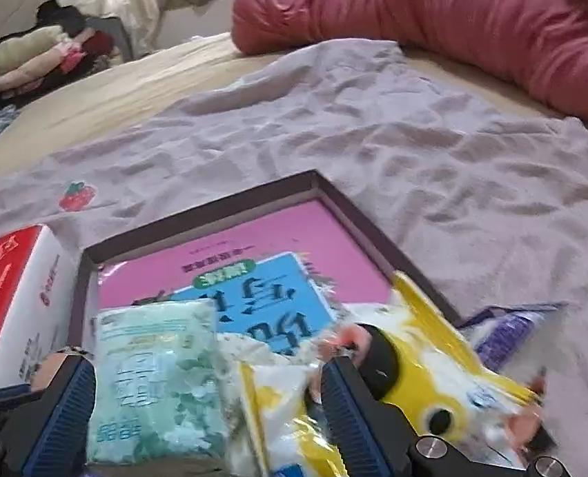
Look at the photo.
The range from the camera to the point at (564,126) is 37 centimeters.
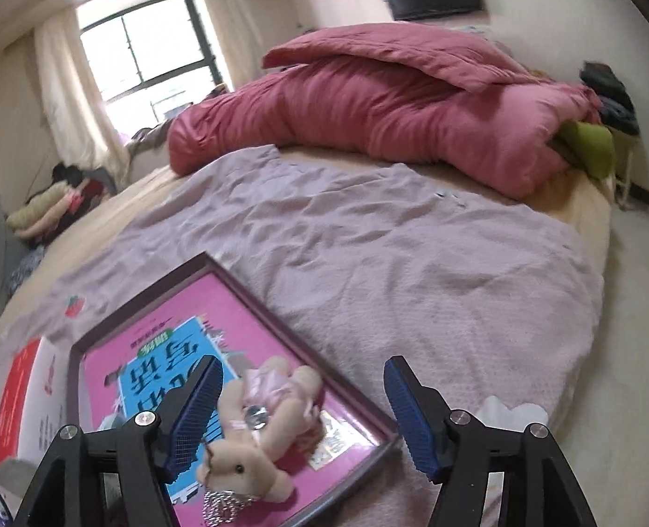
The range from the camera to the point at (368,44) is 42 centimeters.
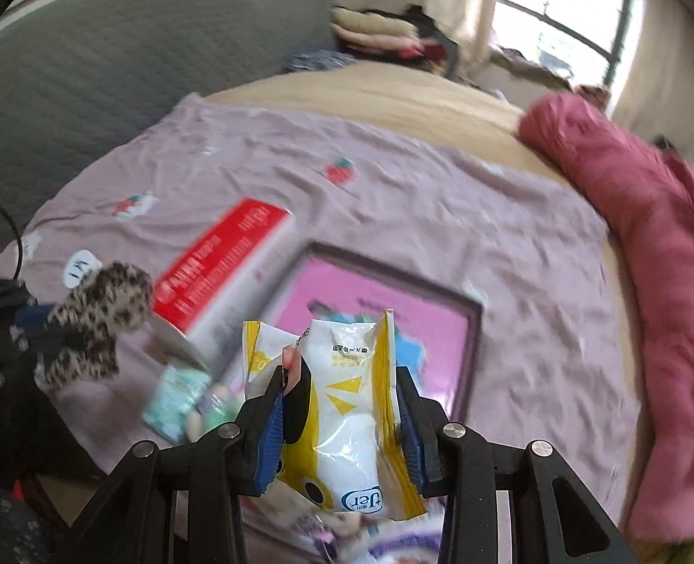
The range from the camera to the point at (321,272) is 36 centimeters.
